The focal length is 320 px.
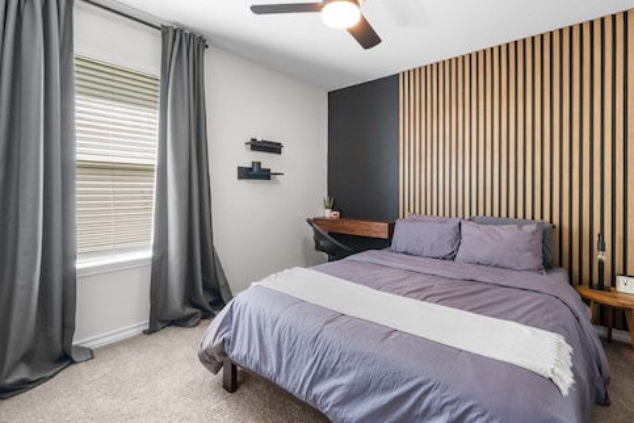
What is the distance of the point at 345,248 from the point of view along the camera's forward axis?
343 centimetres

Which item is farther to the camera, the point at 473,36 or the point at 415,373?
the point at 473,36

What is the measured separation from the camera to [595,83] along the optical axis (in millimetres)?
2391

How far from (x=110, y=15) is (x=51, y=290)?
2.05 metres

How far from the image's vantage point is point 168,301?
2.87 meters

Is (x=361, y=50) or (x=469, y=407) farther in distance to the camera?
(x=361, y=50)

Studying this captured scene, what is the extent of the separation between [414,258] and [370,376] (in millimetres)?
1609

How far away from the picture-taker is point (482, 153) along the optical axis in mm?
3033

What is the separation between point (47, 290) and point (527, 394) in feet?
8.94

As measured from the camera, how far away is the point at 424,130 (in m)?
3.44

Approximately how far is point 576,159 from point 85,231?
396cm

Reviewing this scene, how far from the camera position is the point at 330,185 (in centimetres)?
451

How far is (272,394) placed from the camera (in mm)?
1987

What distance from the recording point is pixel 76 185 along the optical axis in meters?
2.47

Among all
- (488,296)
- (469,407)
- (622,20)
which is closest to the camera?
(469,407)

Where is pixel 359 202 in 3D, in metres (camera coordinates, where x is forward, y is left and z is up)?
(4.16, -0.57, 0.12)

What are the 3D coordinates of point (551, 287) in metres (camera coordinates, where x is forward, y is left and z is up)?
(1.96, -1.49, -0.47)

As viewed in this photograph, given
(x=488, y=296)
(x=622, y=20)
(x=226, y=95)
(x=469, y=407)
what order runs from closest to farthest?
(x=469, y=407) < (x=488, y=296) < (x=622, y=20) < (x=226, y=95)

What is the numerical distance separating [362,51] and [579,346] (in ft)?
9.30

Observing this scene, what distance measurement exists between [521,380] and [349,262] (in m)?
1.63

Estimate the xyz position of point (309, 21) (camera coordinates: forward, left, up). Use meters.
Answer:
(2.52, 0.06, 1.55)

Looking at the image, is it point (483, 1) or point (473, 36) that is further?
point (473, 36)

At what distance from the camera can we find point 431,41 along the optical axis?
9.14ft
